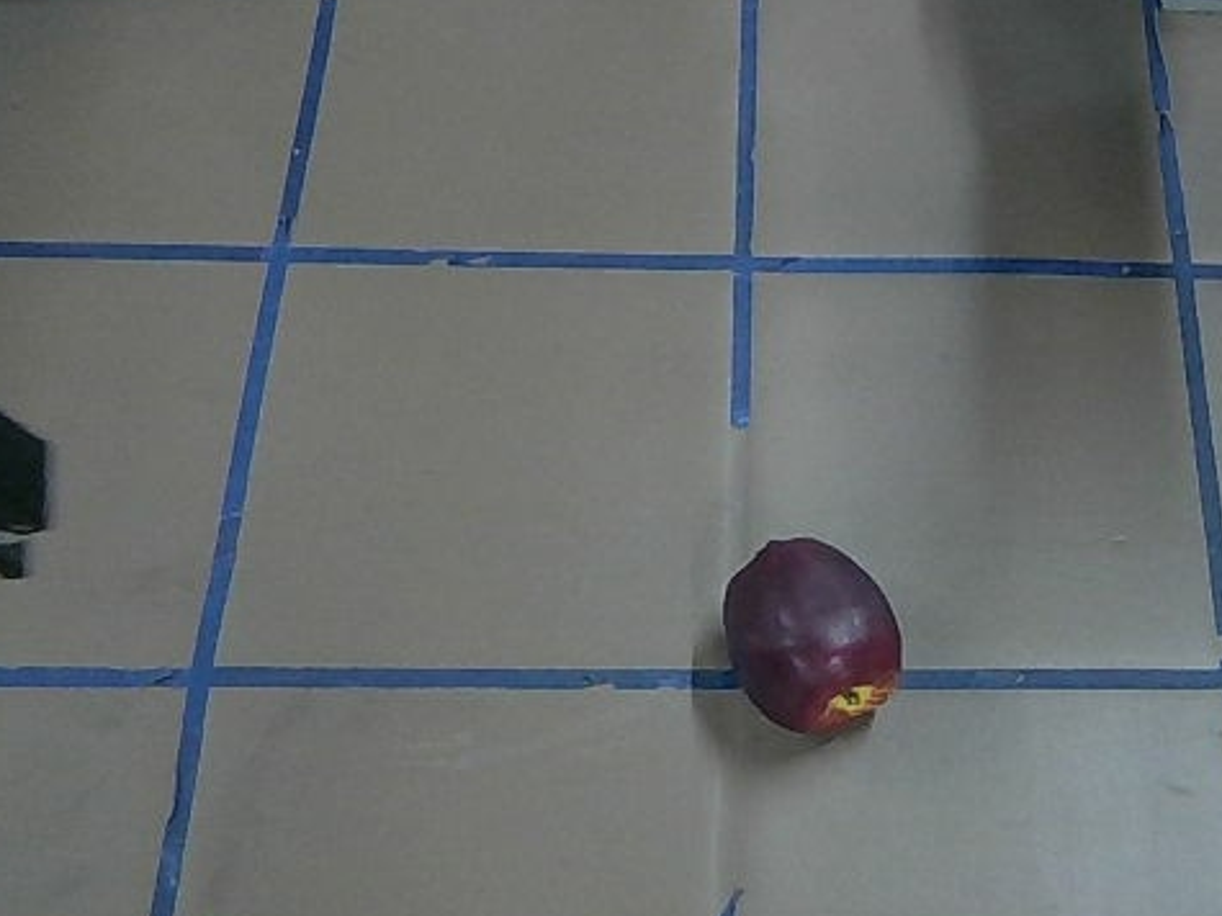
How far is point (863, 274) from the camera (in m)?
0.974
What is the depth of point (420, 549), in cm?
87.6
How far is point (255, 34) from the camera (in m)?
1.038
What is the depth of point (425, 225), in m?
0.978
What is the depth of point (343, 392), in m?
0.917
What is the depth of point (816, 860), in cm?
81.1
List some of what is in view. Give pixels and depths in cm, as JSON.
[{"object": "dark red apple", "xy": [814, 639], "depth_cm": 79.3}]
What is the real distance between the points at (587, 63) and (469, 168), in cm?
9.7
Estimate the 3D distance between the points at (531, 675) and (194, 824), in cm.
16.1
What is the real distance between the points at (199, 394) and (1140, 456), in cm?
48.3
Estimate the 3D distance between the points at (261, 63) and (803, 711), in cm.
51.6
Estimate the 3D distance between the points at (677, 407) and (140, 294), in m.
0.292
